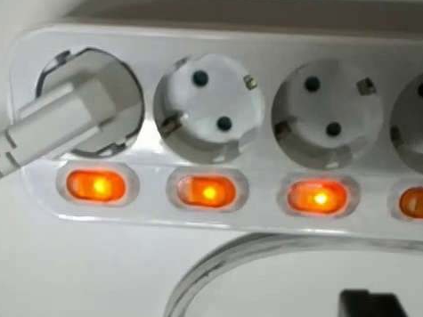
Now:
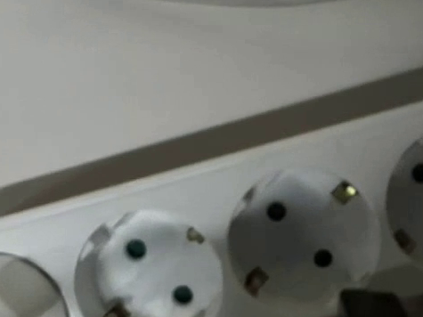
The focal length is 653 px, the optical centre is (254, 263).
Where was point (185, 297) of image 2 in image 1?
[225, 126]
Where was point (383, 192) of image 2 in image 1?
[394, 98]
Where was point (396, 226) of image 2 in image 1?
[394, 123]
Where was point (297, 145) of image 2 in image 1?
[348, 44]
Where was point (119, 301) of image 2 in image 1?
[177, 113]
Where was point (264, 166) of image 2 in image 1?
[318, 52]
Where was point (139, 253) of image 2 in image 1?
[202, 82]
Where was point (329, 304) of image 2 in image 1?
[328, 164]
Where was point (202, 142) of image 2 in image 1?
[271, 5]
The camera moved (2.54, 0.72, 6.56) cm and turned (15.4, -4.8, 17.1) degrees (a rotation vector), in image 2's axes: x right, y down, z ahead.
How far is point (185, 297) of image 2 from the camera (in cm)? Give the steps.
In image 1: (225, 126)
Lens distortion: small
Without the rotation = (225, 126) rotated by (-15.4, 4.8, -17.1) degrees = (267, 307)
Disparity in x = 267 − 185 = 82 px
Pixels from centre = 267 − 254 = 13 px
Depth = (focal length × move right − pixels from centre × move ahead) / disparity = (653 × 2.54 − 13 × 6.56) / 82 = (1658.62 − 85.28) / 82 = 1573.34 / 82 = 19.2 cm
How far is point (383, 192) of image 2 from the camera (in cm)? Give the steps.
In image 1: (394, 98)
Lens distortion: small
Without the rotation = (394, 98) rotated by (-15.4, 4.8, -17.1) degrees = (417, 232)
Disparity in y = 232 − 192 = 40 px
Pixels from centre = 232 − 263 = -31 px
Depth = (focal length × move down − pixels from centre × move ahead) / disparity = (653 × 0.72 − (-31) × 6.56) / 40 = (470.16 − (-203.36)) / 40 = 673.52 / 40 = 16.8 cm
